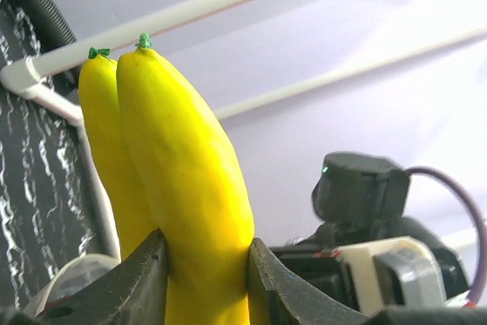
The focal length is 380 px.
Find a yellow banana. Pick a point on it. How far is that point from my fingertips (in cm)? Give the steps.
Where the fingertips would meet: at (207, 244), depth ≈ 14.9 cm
Yellow banana: at (180, 148), depth ≈ 11.6 cm
Ahead = object depth − fingertip depth = 11.6 − 14.9 = -3.3 cm
Right of the fingertips ≈ -0.8 cm
Down from the fingertips ≈ -3.3 cm
Straight-line distance = √(ahead² + right² + down²) = √((-3.3)² + (-0.8)² + (-3.3)²) = 4.7 cm
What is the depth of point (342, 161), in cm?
32.1
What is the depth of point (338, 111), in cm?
81.0
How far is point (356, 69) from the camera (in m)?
0.801
